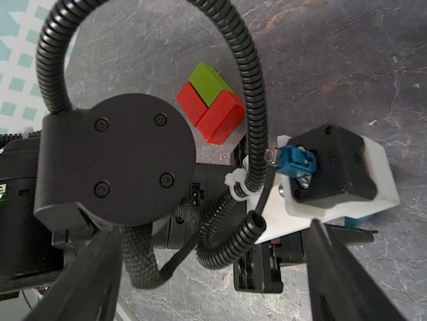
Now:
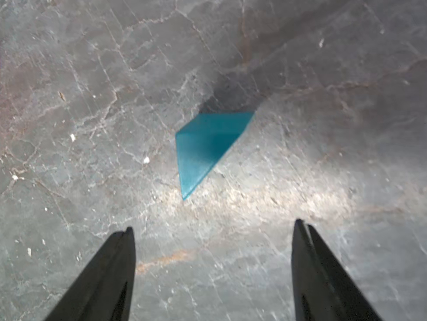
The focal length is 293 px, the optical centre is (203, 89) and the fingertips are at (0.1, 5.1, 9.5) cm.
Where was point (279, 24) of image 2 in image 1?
[422, 173]
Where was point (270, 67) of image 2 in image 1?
[408, 192]
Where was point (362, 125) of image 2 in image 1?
out of view
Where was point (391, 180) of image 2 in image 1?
out of view
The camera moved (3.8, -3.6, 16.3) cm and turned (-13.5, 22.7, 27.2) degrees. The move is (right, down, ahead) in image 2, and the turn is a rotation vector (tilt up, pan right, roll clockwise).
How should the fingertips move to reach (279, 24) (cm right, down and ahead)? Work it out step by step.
Match in image 1: (422, 173)
Lens distortion: small
Corrected for the turn = (422, 173) rotated by (13.5, -22.7, -27.2) degrees = (275, 31)
Parallax in y = 31 - 24 = 7 px, too small to triangulate
Depth by eye: about 13.4 cm
Right of the camera: about 3.5 cm
Down from the camera: about -2.8 cm
From the fingertips = (right, down, depth) - fingertips = (3.5, -2.8, 13.4) - (0.1, 5.1, 9.5) = (3.4, -7.9, 3.9) cm
If I closed now, would that point be between the fingertips? no
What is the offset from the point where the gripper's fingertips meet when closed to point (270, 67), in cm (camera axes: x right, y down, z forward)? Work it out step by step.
Match in image 1: (408, 192)
Lens distortion: small, but non-square pixels can throw off triangulation
Depth by eye: about 13.9 cm
Right of the camera = (x - centre x) * depth / focal length = (270 - 203) * 13.9 / 293 = 3.2 cm
Down from the camera = (y - centre y) * depth / focal length = (67 - 89) * 13.9 / 293 = -1.0 cm
From the fingertips = (right, down, depth) - fingertips = (3.2, -1.0, 13.9) - (0.1, 5.1, 9.5) = (3.1, -6.1, 4.4) cm
If I closed now, would that point be between the fingertips? no
